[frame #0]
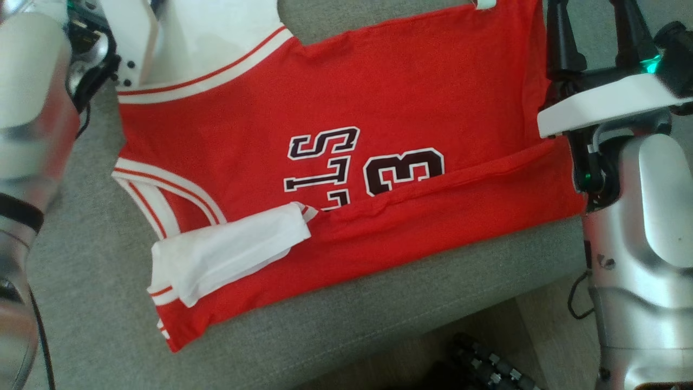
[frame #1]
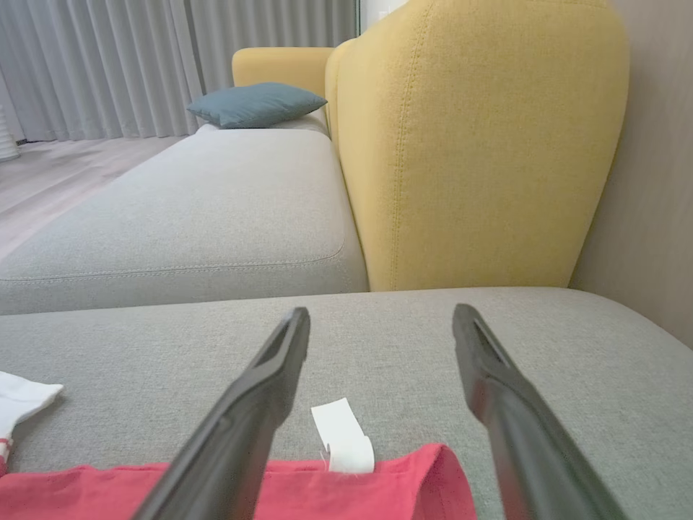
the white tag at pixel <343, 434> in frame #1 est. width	2.6 centimeters.
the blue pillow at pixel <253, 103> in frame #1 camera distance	142.9 centimeters.
